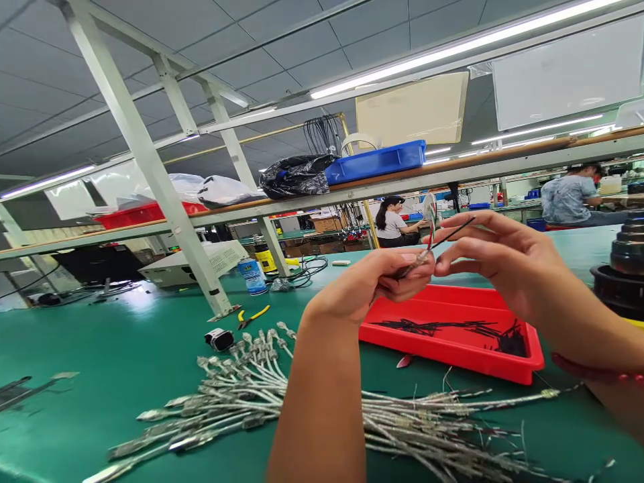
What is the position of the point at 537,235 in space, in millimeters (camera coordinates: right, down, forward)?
(158, -6, 126)

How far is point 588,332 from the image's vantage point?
10.0 cm

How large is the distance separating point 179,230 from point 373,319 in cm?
66.9

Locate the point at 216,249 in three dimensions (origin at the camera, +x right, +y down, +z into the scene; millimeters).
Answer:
(-685, 70, 1592)

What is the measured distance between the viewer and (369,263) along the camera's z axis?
0.499 ft

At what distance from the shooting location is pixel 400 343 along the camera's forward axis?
0.339 m

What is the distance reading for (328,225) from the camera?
12.706 ft

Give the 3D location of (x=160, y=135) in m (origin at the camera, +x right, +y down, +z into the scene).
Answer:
(-1.996, -1.801, 3.124)

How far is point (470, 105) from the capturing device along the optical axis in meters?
2.198

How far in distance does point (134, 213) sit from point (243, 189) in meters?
0.480

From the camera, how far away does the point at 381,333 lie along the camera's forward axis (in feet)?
1.169

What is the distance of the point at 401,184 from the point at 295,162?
0.270 meters

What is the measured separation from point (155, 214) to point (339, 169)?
0.722 metres

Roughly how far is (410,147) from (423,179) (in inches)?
3.62

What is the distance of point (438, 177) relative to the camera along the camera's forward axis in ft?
1.386

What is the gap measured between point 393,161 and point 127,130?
0.715 meters

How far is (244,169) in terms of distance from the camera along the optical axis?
3.418ft

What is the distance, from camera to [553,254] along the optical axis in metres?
0.117
